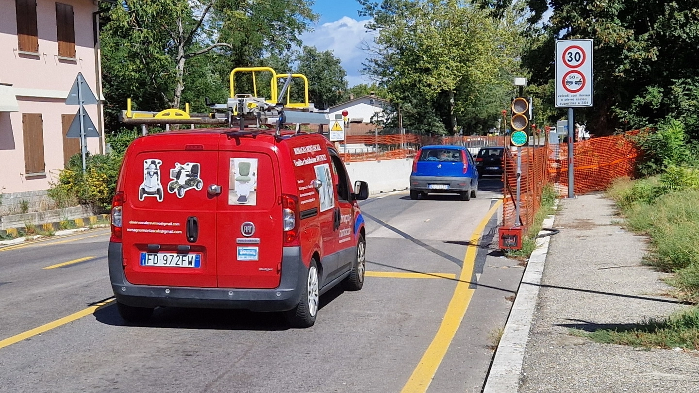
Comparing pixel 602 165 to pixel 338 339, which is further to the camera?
pixel 602 165

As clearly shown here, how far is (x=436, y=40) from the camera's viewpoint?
187 feet

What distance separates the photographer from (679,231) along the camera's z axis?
35.7 ft

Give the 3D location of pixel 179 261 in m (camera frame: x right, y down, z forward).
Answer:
(-1.56, 0.59, 7.35)

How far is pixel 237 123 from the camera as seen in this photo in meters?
8.07

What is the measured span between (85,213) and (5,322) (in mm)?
11967

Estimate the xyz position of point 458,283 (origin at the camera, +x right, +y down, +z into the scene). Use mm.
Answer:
(1405, 1117, 10352)

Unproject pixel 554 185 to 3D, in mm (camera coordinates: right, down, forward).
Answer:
(6355, -339, 24938)

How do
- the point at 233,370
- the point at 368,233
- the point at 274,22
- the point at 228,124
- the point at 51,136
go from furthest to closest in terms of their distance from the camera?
the point at 274,22, the point at 51,136, the point at 368,233, the point at 228,124, the point at 233,370

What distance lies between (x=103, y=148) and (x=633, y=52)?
678 inches

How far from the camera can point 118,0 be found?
28.2m

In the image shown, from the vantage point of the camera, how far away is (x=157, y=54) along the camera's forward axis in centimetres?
3036

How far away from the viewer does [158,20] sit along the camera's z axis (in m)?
29.6

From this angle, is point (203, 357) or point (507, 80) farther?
point (507, 80)

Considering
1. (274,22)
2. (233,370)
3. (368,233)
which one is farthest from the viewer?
(274,22)

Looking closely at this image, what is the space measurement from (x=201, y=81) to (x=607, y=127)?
63.0 feet

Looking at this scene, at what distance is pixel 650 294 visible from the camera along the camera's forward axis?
28.2 ft

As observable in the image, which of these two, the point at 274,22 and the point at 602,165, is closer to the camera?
the point at 602,165

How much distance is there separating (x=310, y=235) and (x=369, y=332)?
1.08m

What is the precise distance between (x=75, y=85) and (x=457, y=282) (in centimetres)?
1178

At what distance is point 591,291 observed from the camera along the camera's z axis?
353 inches

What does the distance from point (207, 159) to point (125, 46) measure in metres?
26.9

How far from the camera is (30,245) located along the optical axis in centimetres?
1551
